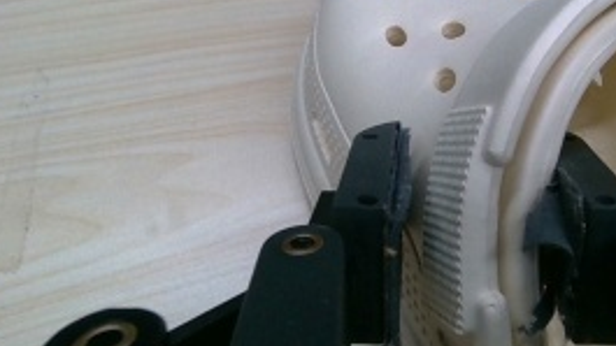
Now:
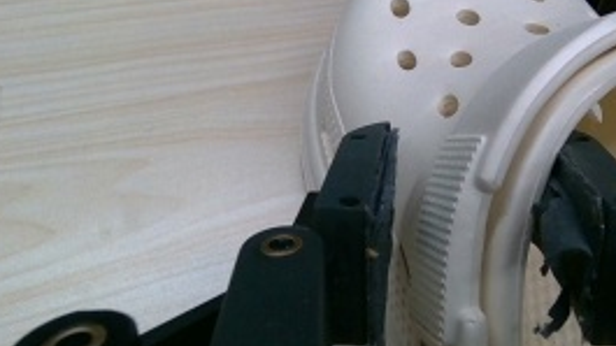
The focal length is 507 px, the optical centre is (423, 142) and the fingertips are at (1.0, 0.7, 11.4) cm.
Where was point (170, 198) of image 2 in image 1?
[215, 194]
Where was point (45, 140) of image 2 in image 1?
[90, 133]
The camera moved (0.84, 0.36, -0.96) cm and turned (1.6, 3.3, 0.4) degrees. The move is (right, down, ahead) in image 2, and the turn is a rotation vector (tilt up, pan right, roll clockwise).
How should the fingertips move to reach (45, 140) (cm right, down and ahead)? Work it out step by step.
Match in image 1: (90, 133)
Lens distortion: small
With the camera's turn undone = (90, 133) rotated by (-1.6, -3.3, -0.4) degrees = (47, 150)
Parallax in y = 150 - 140 = 10 px
Pixels from centre = 150 - 142 = 8 px
Depth = (focal length × move down - pixels from centre × move ahead) / parallax = (507 × 0.36 - 8 × (-0.96)) / 10 = (182.52 - (-7.68)) / 10 = 190.2 / 10 = 19.0 cm
Right of the camera ≈ -14.3 cm
Down from the camera ≈ -0.1 cm
Offset = (right, down, depth) - fingertips = (-14.3, -0.1, 19.0) - (1.0, 0.7, 11.4) = (-15.3, -0.8, 7.6) cm
Between the fingers? no
